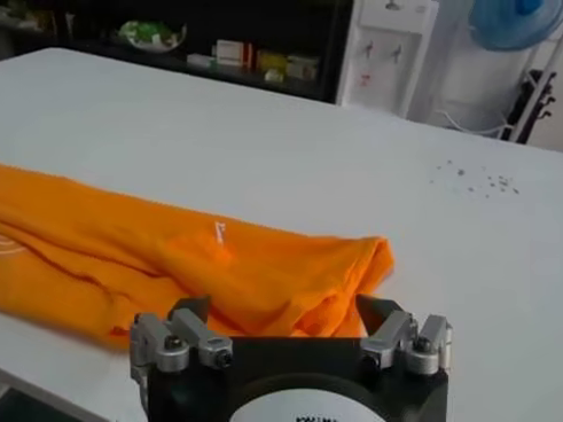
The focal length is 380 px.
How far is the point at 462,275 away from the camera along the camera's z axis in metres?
0.383

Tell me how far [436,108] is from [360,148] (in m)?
1.467

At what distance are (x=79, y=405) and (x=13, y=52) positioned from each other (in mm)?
2901

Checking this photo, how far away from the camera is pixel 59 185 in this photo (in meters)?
0.403

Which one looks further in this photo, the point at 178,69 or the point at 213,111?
the point at 178,69

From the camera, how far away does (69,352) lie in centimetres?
26.9

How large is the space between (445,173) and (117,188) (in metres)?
0.439

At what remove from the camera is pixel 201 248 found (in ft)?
1.129

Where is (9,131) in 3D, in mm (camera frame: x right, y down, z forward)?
(-387, -114, 518)

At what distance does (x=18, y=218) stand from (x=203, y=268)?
19.3cm

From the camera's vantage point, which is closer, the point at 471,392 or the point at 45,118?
the point at 471,392

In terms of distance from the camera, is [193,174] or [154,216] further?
[193,174]

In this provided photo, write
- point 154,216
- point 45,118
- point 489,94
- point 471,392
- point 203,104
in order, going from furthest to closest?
point 489,94, point 203,104, point 45,118, point 154,216, point 471,392

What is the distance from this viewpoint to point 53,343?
0.897 ft

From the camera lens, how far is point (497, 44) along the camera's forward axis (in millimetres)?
1381

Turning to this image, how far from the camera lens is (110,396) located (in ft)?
0.811

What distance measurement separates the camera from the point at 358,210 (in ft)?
1.489

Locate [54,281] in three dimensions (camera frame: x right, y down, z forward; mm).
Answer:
(-191, 59, 307)

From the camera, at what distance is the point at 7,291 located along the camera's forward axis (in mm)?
293

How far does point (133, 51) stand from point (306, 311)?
204.4cm

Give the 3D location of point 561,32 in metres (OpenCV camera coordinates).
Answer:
(1.010, -0.644, 1.404)

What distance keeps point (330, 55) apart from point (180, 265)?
1.478 metres

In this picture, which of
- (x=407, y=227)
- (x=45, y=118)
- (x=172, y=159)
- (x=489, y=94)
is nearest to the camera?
(x=407, y=227)
